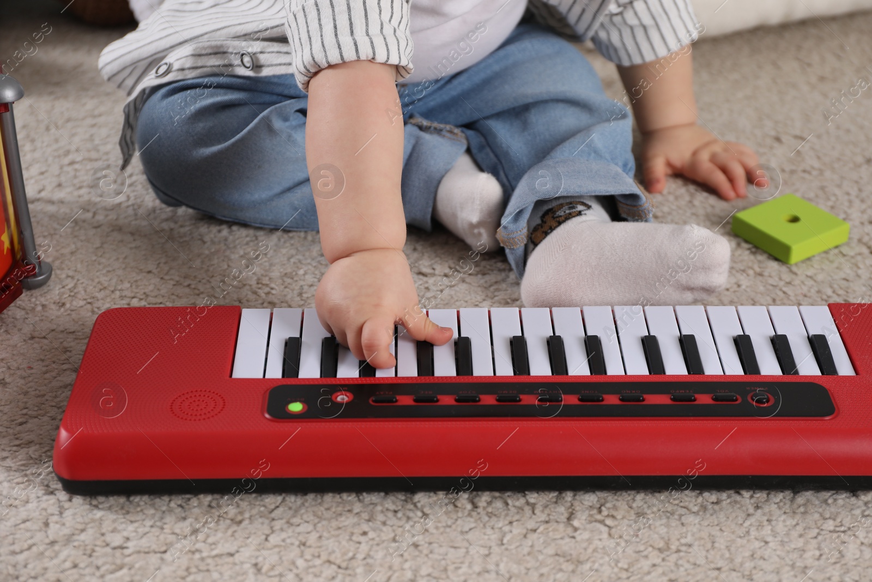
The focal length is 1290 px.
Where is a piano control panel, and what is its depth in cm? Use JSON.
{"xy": [553, 399], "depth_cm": 64.3}
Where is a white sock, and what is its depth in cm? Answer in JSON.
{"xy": [622, 263], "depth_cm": 74.1}
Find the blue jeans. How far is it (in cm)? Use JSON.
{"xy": [440, 117], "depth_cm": 90.7}
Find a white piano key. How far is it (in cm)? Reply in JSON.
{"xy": [832, 333], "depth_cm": 68.2}
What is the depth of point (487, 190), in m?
0.810
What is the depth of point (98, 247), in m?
0.837
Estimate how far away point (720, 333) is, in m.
0.684
